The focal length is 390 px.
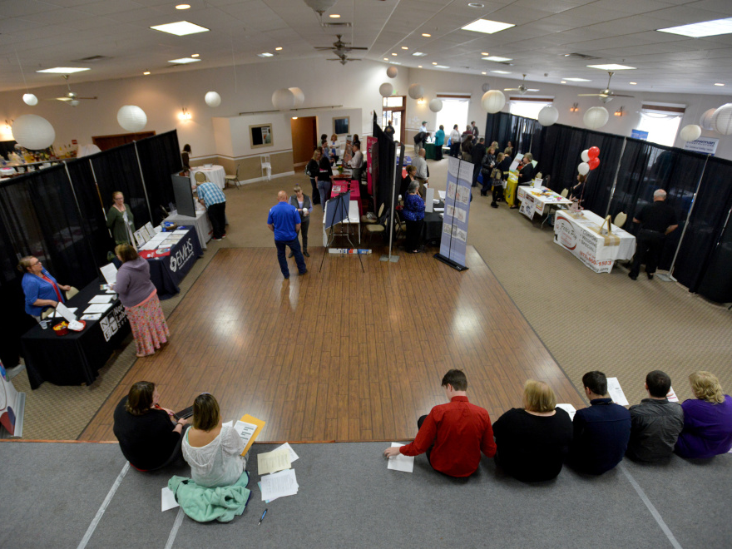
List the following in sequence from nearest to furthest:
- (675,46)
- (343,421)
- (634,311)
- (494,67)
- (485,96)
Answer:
1. (343,421)
2. (675,46)
3. (634,311)
4. (485,96)
5. (494,67)

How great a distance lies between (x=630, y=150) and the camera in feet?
25.3

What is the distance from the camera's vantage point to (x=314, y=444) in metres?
3.13

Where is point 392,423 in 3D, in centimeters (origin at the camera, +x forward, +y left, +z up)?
(371, -24, -141)

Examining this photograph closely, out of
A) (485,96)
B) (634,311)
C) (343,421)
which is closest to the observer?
(343,421)

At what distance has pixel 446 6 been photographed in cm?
399

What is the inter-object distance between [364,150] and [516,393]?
1243 centimetres

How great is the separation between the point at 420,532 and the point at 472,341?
2.82 m

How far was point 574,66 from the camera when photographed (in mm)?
7937

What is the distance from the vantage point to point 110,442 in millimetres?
3094

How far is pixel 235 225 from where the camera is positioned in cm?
895

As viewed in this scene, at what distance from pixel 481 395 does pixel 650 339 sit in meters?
2.67

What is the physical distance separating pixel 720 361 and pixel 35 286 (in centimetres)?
780

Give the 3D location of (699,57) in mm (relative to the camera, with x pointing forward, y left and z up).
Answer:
(5023, -4112, 2676)

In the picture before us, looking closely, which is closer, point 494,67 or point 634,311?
point 634,311

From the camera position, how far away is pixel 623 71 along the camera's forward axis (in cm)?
761

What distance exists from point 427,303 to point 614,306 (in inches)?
108

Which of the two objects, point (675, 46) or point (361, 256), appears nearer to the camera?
point (675, 46)

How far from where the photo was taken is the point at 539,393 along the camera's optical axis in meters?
2.50

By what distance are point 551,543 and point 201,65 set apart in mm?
12432

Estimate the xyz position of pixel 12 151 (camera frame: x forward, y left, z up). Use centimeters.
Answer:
(1139, 1082, 375)

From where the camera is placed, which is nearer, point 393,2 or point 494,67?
point 393,2

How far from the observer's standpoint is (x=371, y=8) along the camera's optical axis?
4.65 metres
